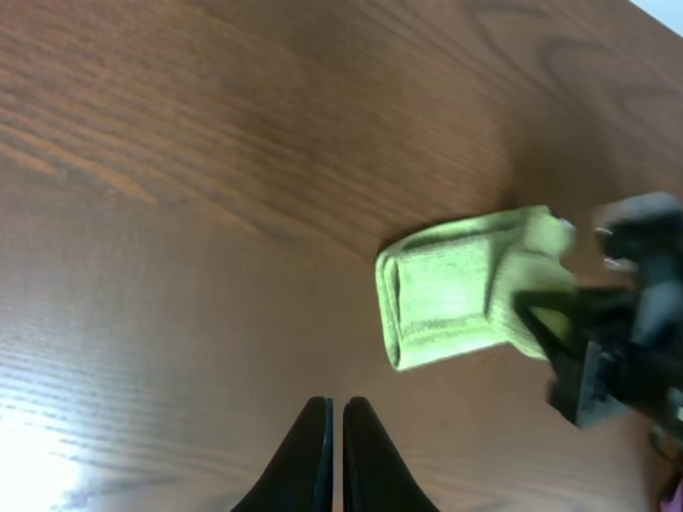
<question>Guess how far the spot at x=313, y=191 is from the lens. Measure in millimeters. A rough figure will do.</question>
<answer>359 millimeters.</answer>
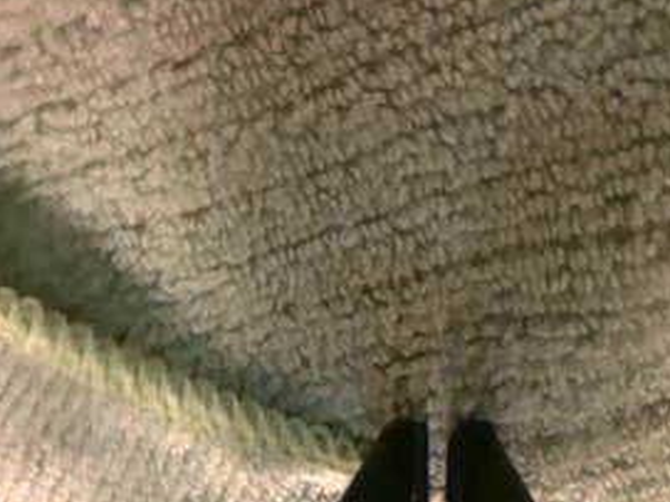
<question>Guess how far the spot at x=100, y=117 is from the lens. Measure in millimeters. A rough figure will do.</question>
<answer>87 millimeters.</answer>
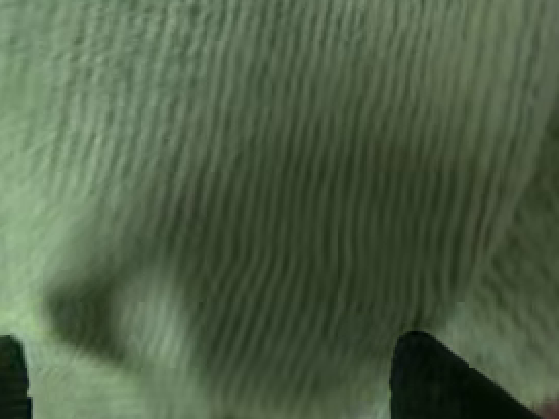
<question>Guess how far the spot at x=119, y=84 is from the lens. Measure in millimeters. A rough figure will do.</question>
<answer>93 millimeters.</answer>
